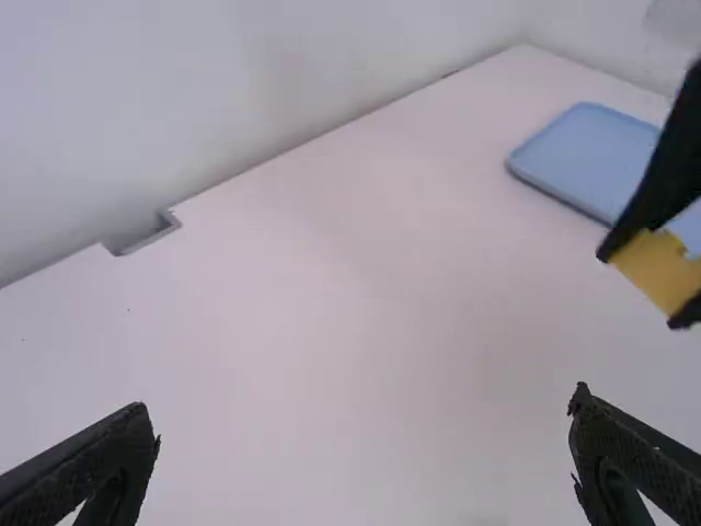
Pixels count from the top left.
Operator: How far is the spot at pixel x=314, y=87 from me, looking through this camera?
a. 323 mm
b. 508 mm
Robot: b. 508 mm
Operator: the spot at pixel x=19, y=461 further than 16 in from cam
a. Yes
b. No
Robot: b. No
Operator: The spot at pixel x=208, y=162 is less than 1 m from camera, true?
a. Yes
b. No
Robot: a. Yes
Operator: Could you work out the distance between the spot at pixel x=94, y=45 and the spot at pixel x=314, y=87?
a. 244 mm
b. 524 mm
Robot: a. 244 mm
